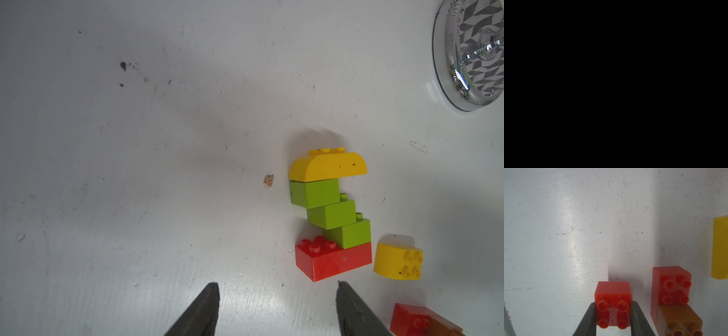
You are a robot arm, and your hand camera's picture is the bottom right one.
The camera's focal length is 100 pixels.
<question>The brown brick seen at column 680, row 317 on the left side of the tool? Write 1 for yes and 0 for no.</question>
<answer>0</answer>
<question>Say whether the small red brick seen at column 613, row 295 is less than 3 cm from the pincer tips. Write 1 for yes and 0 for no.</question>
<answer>1</answer>
